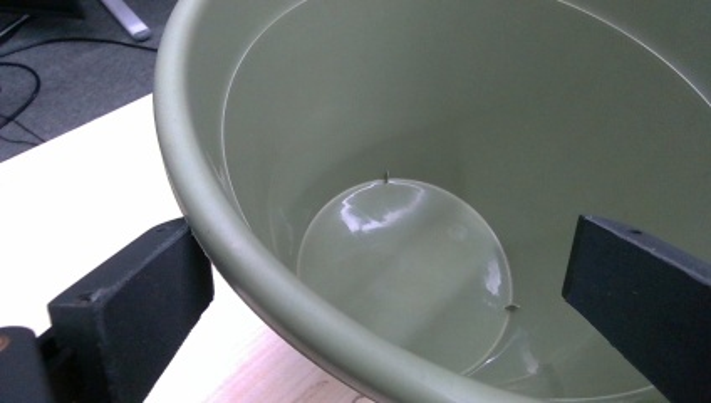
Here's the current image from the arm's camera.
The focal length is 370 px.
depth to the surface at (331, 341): 6.2 cm
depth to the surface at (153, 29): 147.2 cm
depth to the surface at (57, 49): 137.9 cm
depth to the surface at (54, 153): 32.1 cm
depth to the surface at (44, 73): 131.0 cm
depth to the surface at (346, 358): 6.1 cm
